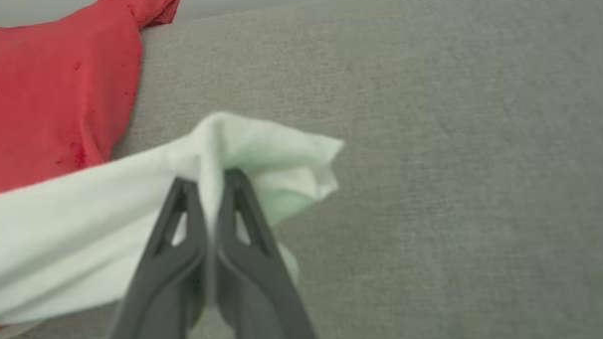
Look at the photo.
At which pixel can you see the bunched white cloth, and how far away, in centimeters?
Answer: x=50, y=258, 13 cm
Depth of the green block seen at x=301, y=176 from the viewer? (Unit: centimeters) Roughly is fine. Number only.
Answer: Not visible.
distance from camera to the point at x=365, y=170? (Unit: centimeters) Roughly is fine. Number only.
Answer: 22
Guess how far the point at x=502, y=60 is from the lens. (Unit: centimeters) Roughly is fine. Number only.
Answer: 26
